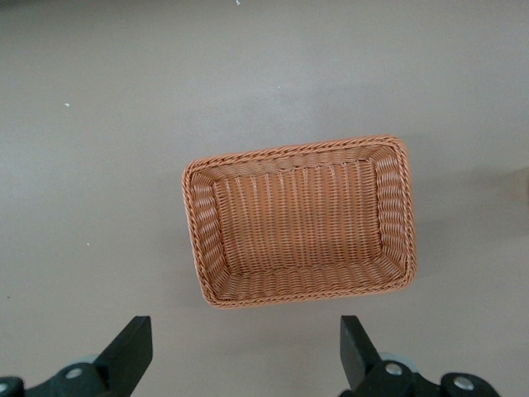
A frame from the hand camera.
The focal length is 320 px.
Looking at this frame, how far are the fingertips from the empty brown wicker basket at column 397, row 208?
16.1 inches

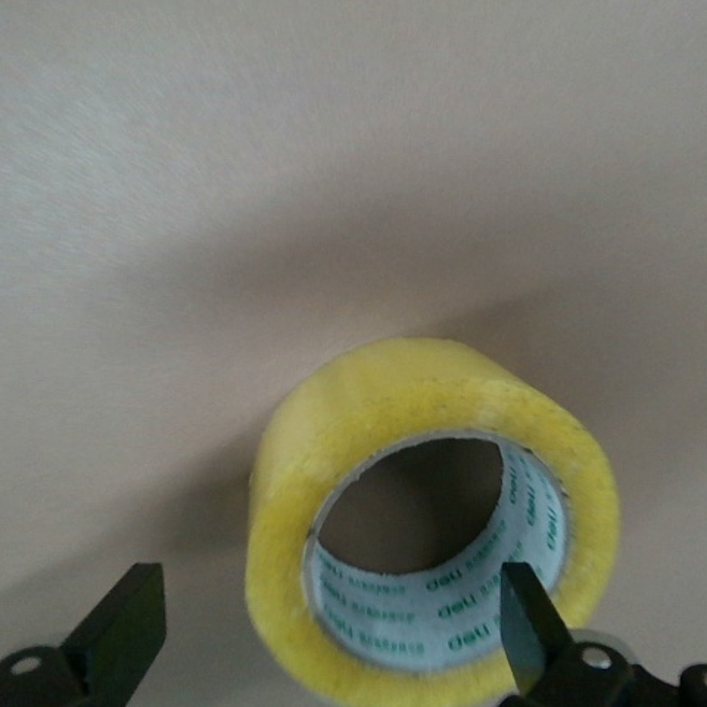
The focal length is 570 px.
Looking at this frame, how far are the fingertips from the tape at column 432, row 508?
2.3 inches

